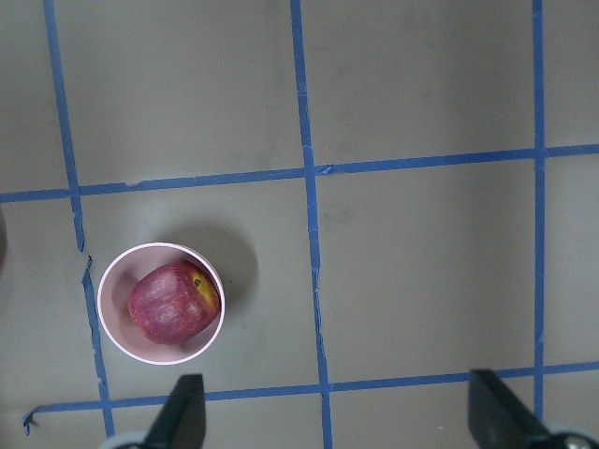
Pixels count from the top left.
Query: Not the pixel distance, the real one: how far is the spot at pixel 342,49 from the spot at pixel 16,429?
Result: The Euclidean distance from the spot at pixel 342,49 to the spot at pixel 16,429 measures 54.6 cm.
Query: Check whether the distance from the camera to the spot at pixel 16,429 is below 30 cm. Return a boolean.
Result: false
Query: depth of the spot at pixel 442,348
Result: The z-distance from the camera to the spot at pixel 442,348 is 47.4 cm.
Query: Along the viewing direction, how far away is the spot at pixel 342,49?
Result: The spot at pixel 342,49 has a depth from the camera of 42.9 cm.
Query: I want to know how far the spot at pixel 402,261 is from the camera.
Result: The estimated depth of the spot at pixel 402,261 from the camera is 45.9 cm.
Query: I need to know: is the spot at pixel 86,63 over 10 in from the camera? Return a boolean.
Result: true
